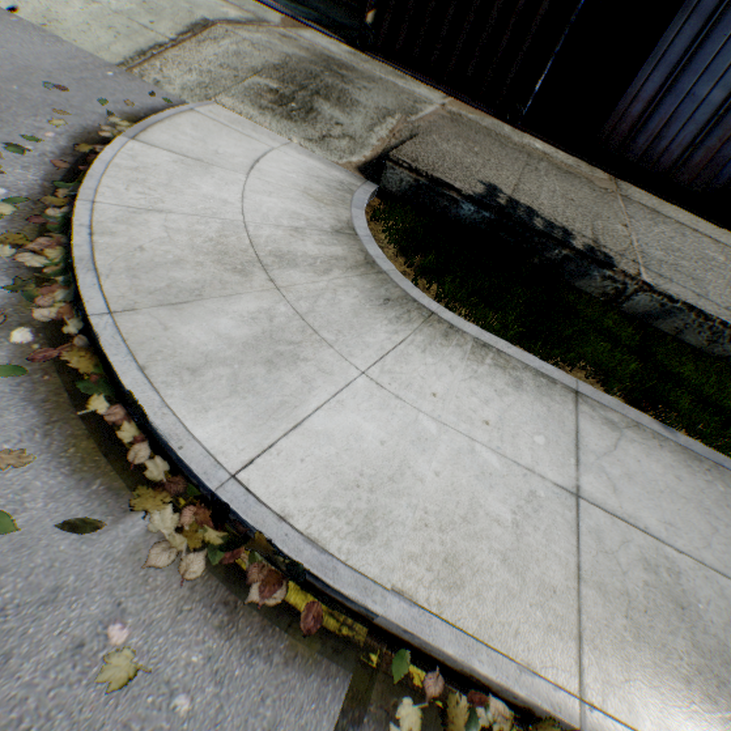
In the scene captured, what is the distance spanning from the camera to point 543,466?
11.1 feet

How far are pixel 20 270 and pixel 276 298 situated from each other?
1.98 metres

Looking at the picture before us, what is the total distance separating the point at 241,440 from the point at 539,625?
83.8 inches

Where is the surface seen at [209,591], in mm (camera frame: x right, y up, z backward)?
(-831, -1203, -2316)

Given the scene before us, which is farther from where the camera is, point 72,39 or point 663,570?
point 72,39

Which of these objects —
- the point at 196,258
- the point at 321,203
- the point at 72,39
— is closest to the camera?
the point at 196,258

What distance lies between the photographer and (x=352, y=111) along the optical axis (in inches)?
283

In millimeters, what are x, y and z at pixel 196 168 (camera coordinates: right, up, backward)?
(-1986, 2339, -4892)

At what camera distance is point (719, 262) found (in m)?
7.53

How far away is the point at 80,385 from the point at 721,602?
15.6 feet

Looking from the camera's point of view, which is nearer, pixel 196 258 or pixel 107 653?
pixel 107 653

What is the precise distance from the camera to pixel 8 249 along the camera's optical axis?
345 cm

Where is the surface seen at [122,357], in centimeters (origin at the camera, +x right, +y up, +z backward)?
(-164, 6, -287)

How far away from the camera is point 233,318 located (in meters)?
3.44

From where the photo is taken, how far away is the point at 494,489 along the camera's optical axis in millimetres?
3090

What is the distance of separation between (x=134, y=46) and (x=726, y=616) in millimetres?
10502

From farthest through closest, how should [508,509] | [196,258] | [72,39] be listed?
[72,39]
[196,258]
[508,509]

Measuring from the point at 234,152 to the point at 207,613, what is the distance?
531 centimetres

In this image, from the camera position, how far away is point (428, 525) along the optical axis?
8.98 ft

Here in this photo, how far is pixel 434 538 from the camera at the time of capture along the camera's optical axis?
269 centimetres

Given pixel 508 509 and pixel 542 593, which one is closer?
pixel 542 593

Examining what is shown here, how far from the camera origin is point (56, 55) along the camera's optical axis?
625 centimetres

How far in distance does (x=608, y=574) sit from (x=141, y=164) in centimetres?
577
